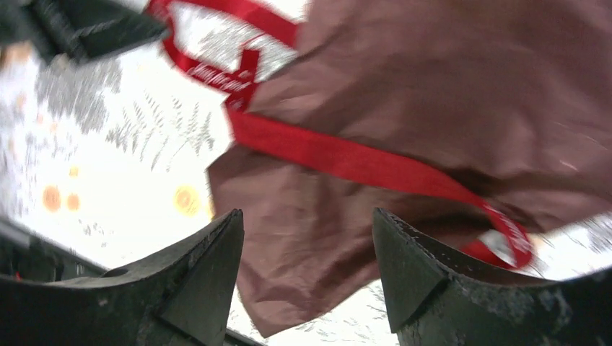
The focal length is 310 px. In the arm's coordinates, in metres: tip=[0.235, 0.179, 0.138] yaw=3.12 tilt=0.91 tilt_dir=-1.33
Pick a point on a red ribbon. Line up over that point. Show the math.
Red ribbon: at (356, 162)
Going straight down, the gripper lands at: (343, 201)
Offset right in the picture ≈ 0.010 m
Offset up in the picture ≈ 0.027 m
Picture right, in the arm's axes = (cos(yaw), sin(yaw)) = (cos(3.12), sin(3.12)) = (-1.000, 0.022)
Picture up, in the arm's axes = (-sin(yaw), cos(yaw)) = (-0.022, -1.000)
Move = offset right × picture right + offset up × picture up = 0.010 × (-1.000, 0.022) + 0.027 × (-0.022, -1.000) = (-0.011, -0.027) m
New position = tip + move = (0.235, 0.179) + (-0.011, -0.027) = (0.224, 0.152) m
Distance to move = √((-0.011)² + (-0.027)²) = 0.029 m
Lined up to begin with (within 0.02 m)? 0.029 ≥ 0.02, so no
